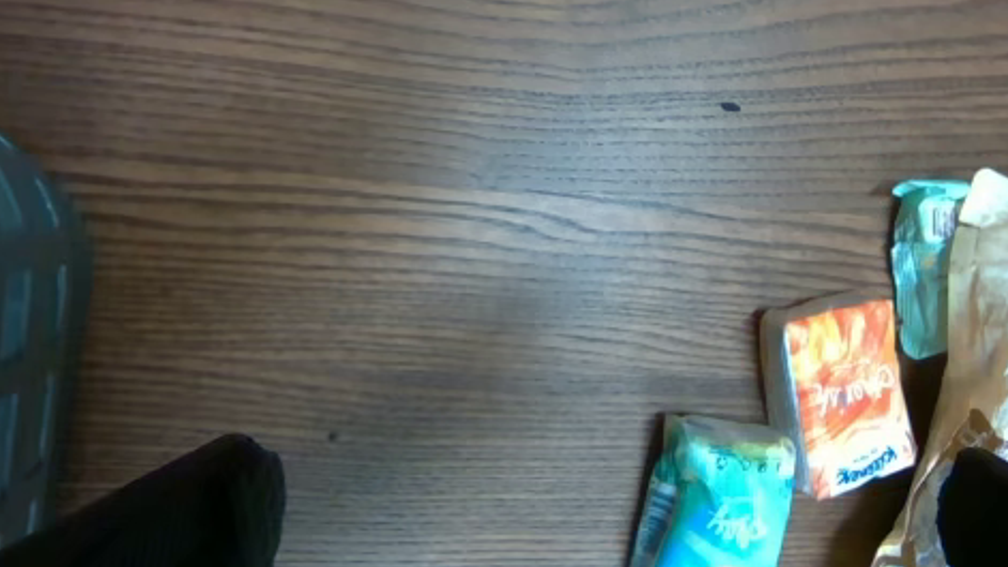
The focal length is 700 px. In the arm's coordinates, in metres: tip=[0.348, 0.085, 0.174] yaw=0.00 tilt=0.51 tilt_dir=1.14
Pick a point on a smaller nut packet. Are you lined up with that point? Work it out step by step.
Smaller nut packet: at (829, 358)
Where the gripper would land: (497, 321)
Gap right in the picture ≈ 0.129 m
Gap up in the picture ≈ -0.014 m
Picture right, in the arm's axes = (cos(yaw), sin(yaw)) = (cos(0.00), sin(0.00)) = (1.000, 0.000)
Picture up, in the arm's axes = (-sin(yaw), cos(yaw)) = (0.000, 1.000)
Move = gap right * picture right + gap up * picture up = 0.129 * (1.000, 0.000) + (-0.014) * (0.000, 1.000) = (0.129, -0.014) m
New position = tip + move = (0.348, 0.085) + (0.129, -0.014) = (0.477, 0.071) m
Length of the move = sqrt(0.129^2 + (-0.014)^2) = 0.130 m
Lined up (within 0.02 m)? 0.130 >= 0.02, so no
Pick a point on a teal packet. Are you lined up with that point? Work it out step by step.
Teal packet: at (720, 491)
Where the gripper would land: (497, 321)
Gap right in the picture ≈ 0.080 m
Gap up in the picture ≈ -0.061 m
Picture right, in the arm's axes = (cos(yaw), sin(yaw)) = (cos(0.00), sin(0.00)) = (1.000, 0.000)
Picture up, in the arm's axes = (-sin(yaw), cos(yaw)) = (0.000, 1.000)
Move = gap right * picture right + gap up * picture up = 0.080 * (1.000, 0.000) + (-0.061) * (0.000, 1.000) = (0.080, -0.061) m
New position = tip + move = (0.348, 0.085) + (0.080, -0.061) = (0.428, 0.024) m
Length of the move = sqrt(0.080^2 + (-0.061)^2) = 0.101 m
Lined up (within 0.02 m)? 0.101 >= 0.02, so no
